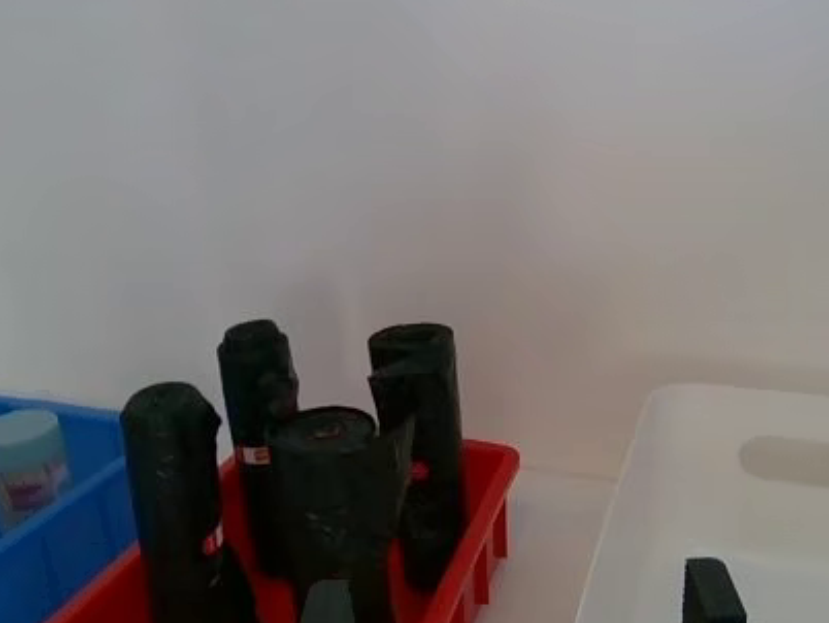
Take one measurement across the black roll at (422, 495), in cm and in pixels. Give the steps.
Real size ≈ 16.0 cm
Opposite edges: (409, 324), (430, 589)
Apparent size = sqrt((430 - 409)^2 + (589 - 324)^2) = 266 px
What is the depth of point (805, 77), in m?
0.480
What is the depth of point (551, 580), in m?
0.508
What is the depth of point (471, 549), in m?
0.423
